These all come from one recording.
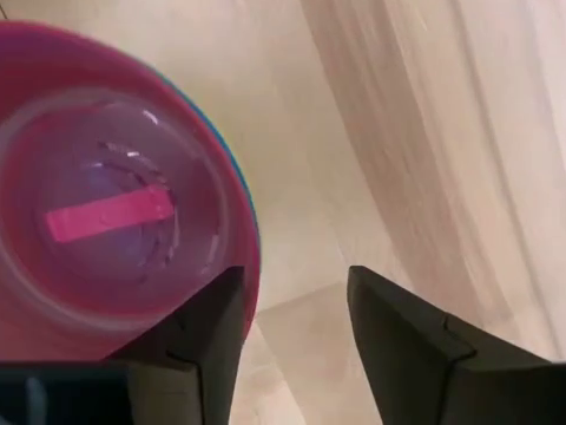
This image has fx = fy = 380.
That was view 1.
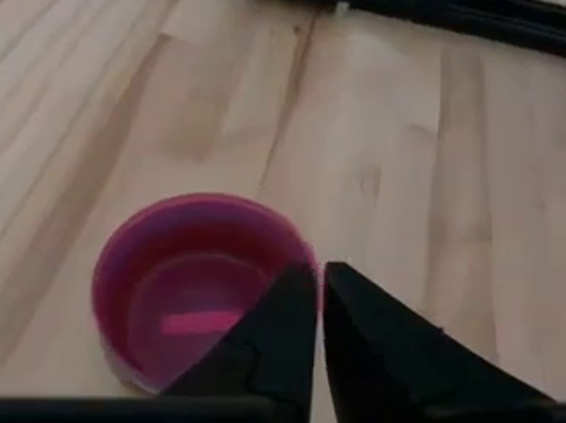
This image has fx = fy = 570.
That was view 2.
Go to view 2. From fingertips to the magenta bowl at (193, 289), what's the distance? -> 23.5 centimeters.
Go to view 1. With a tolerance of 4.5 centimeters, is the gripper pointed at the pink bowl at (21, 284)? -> No.
